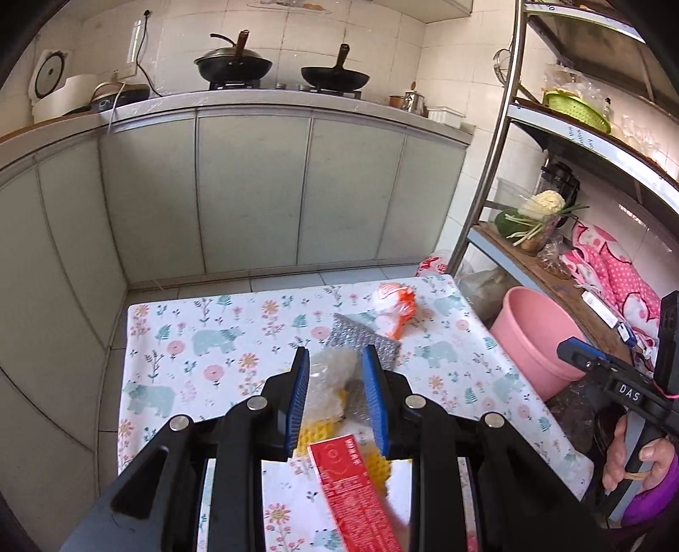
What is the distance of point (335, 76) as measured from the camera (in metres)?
0.81

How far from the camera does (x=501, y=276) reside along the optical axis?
708 mm

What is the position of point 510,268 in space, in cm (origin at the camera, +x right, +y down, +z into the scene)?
(44.3, -5.2, 56.6)

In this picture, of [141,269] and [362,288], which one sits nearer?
[362,288]

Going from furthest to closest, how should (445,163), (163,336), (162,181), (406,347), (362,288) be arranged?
1. (445,163)
2. (162,181)
3. (362,288)
4. (406,347)
5. (163,336)

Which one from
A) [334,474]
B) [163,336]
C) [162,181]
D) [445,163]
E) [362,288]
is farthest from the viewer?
[445,163]

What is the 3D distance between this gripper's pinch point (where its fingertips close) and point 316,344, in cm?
17.9

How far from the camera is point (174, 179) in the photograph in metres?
0.71

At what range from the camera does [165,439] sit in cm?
5.4

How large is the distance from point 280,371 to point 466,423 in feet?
0.75

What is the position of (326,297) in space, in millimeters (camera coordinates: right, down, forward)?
(-16, 12, 360)

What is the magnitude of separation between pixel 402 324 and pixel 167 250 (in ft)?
3.05

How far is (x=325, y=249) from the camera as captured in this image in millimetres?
1137

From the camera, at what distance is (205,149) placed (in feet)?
2.27

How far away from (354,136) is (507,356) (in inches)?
34.23

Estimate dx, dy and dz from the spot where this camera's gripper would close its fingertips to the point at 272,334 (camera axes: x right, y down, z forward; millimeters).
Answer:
(-79, 20, 174)

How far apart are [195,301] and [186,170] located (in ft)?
2.18

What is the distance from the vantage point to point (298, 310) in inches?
13.35

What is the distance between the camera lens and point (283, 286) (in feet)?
3.67

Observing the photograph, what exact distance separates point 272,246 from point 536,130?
1043 millimetres

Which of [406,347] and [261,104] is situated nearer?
[406,347]

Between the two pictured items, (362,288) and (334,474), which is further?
(362,288)

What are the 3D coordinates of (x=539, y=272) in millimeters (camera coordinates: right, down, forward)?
(499, -40, 508)

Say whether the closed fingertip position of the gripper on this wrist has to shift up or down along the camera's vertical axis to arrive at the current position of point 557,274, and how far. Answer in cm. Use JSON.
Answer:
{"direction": "up", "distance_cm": 7.1}

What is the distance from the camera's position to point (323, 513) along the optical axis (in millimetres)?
158

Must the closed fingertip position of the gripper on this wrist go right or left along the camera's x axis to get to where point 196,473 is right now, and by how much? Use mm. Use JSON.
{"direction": "left", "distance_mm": 41}

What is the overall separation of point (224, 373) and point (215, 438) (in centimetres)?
20.8
